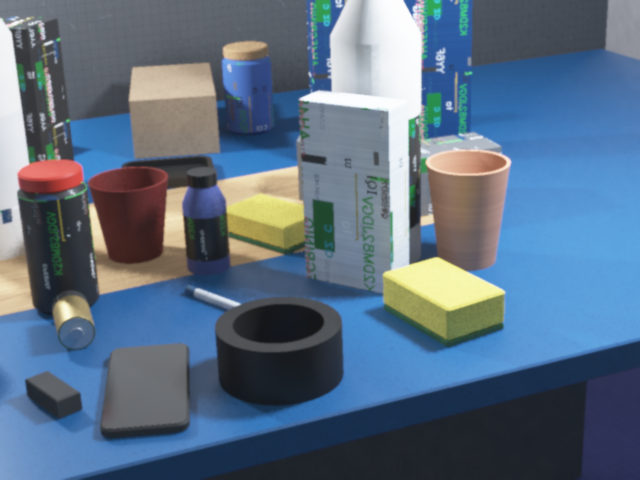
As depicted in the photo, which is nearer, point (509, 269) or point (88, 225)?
point (88, 225)

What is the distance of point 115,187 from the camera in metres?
1.230

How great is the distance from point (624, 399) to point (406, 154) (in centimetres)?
184.1

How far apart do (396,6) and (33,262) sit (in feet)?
1.376

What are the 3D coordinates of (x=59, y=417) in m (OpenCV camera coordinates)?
(-0.206, 0.141, 0.901)

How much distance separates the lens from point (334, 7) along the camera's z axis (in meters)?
1.415

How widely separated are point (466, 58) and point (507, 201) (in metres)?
0.225

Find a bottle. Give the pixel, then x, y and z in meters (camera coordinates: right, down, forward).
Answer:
(205, 223), at (-0.115, -0.017, 1.143)

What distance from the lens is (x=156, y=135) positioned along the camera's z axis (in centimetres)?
154.0

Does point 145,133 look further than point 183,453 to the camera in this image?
Yes

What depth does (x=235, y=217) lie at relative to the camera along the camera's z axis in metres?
1.242

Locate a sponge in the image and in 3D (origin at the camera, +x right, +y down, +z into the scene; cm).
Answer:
(268, 223), at (-5.5, -1.8, 121.0)

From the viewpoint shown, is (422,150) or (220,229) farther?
(422,150)

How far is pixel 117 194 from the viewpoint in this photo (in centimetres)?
115.9

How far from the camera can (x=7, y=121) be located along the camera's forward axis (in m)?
1.183

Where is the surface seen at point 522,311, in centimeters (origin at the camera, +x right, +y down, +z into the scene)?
(18.8, 6.6, 105.7)

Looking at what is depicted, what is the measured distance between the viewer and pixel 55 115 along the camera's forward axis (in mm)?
1384

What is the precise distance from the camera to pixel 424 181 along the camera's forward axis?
4.216ft

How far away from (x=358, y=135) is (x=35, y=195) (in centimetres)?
30.1
